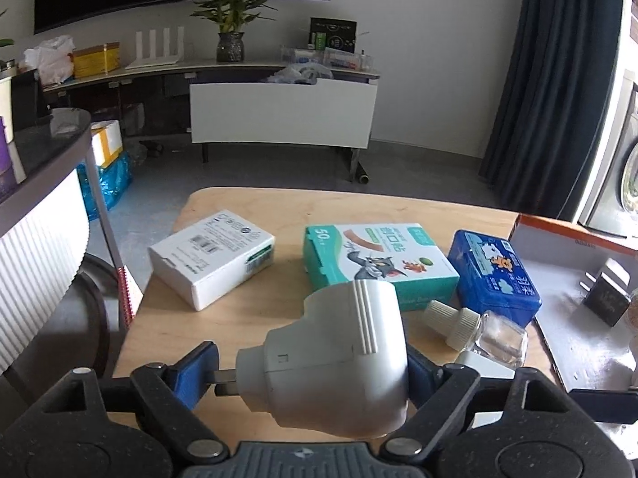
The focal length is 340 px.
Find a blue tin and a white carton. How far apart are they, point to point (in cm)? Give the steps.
Blue tin: pixel (495, 277), depth ≈ 22.6 cm
White carton: pixel (213, 261), depth ≈ 22.7 cm
Offset across the image ≈ 20.6 cm
Depth offset = 22.7 − 22.6 = 0.1 cm
Distance = √(offset across the image² + depth offset²) = √(20.6² + 0.1²) = 20.6 cm
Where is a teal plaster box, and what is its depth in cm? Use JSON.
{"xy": [380, 261], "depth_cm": 23.3}
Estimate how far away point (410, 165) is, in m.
1.476
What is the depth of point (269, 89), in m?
0.921
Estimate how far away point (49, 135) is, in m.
0.360
